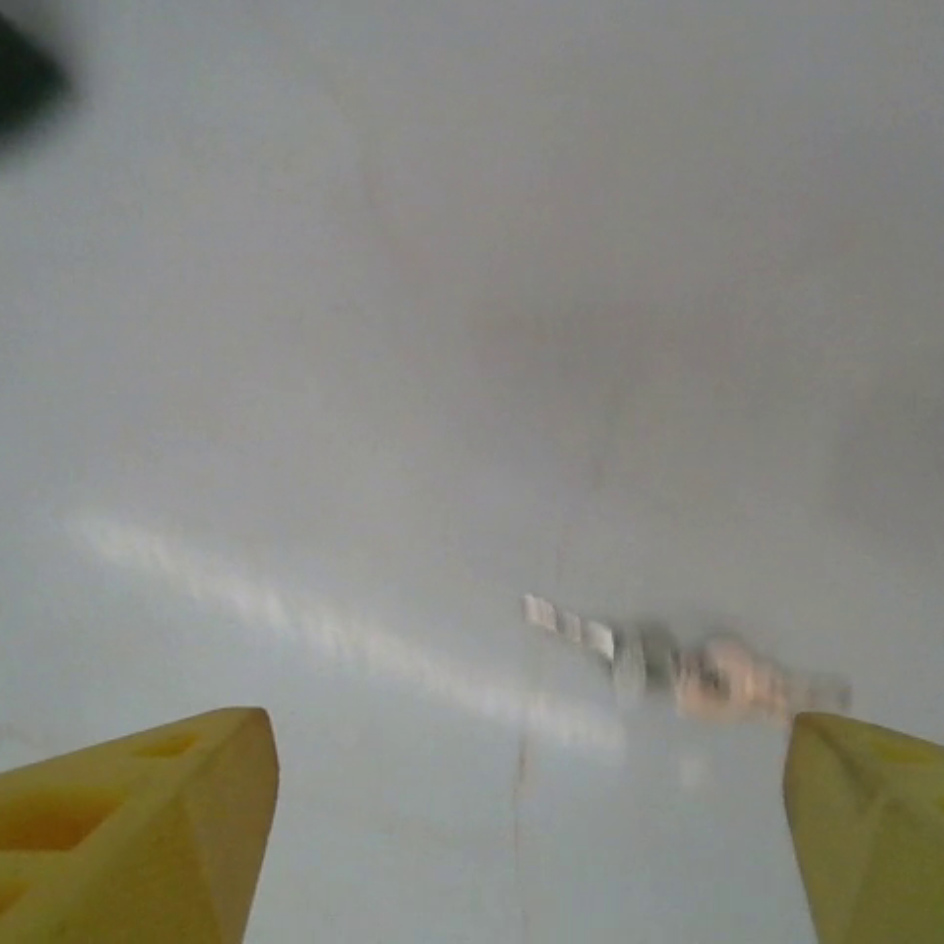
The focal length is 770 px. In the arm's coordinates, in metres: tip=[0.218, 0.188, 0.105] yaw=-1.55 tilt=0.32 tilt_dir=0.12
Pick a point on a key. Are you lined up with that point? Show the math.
Key: pixel (691, 665)
Spot straight below the gripper: (543, 556)
Gap right in the picture ~ 0.036 m
Gap up in the picture ~ -0.027 m
Picture right, in the arm's axes = (cos(yaw), sin(yaw)) = (cos(-1.55), sin(-1.55)) = (0.021, -1.000)
Picture up, in the arm's axes = (-sin(yaw), cos(yaw)) = (1.000, 0.021)
Move = gap right * picture right + gap up * picture up = 0.036 * (0.021, -1.000) + (-0.027) * (1.000, 0.021) = (-0.026, -0.037) m
New position = tip + move = (0.218, 0.188) + (-0.026, -0.037) = (0.192, 0.151) m
Distance to move = sqrt((-0.026)**2 + (-0.037)**2) = 0.045 m
Lined up (within 0.02 m)? 0.045 >= 0.02, so no
